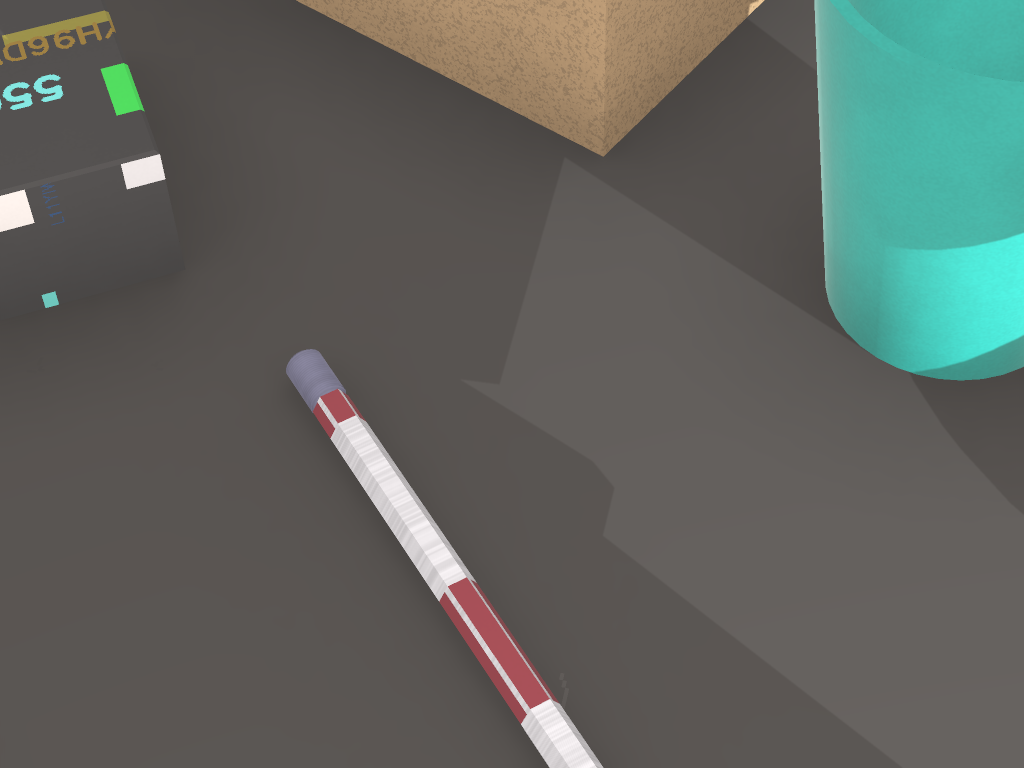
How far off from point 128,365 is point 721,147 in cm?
14.7

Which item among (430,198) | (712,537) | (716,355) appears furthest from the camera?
(430,198)

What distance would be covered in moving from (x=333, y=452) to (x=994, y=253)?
0.456 feet

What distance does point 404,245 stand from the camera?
0.450m

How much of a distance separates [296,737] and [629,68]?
0.573 feet

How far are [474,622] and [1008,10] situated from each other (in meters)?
0.169

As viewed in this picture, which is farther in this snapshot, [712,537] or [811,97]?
[811,97]

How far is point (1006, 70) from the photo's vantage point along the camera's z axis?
0.424m

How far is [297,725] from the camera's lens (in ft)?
1.222

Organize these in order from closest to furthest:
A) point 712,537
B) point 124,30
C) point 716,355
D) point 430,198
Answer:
point 712,537
point 716,355
point 430,198
point 124,30

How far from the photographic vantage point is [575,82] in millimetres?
454

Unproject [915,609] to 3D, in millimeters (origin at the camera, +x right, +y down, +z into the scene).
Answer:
(78, 44, 386)

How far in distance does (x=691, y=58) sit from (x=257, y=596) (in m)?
0.176

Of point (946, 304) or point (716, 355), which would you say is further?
point (716, 355)

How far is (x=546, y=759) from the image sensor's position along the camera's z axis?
1.187 feet

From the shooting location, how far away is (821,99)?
1.278ft

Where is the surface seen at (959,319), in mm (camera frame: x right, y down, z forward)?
(91, -13, 403)

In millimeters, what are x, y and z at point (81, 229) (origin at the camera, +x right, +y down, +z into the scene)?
(-92, -33, 426)

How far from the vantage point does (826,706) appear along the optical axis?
0.373 m

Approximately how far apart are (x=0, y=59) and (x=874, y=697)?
231 mm

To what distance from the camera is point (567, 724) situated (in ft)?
1.189

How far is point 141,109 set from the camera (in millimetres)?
426
